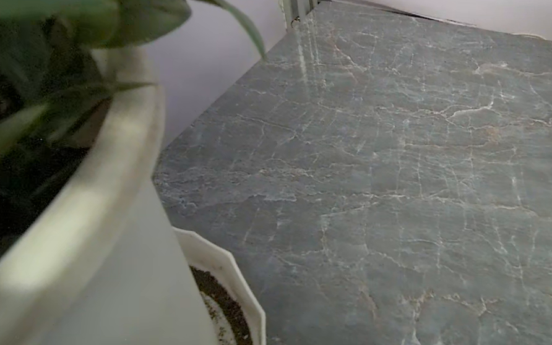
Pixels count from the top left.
Work out how far the spot at (471, 115) is from the camera's viewpoint.
Answer:
Around 11.7 inches.
Give the depth of the spot at (232, 122) relative to the camera.
Answer:
It's roughly 13.4 inches from the lens.
What's the depth to the spot at (146, 97)?
Answer:
Its depth is about 4.3 inches.
Tell me the distance from the camera to the spot at (457, 72).
Answer:
Approximately 13.3 inches.
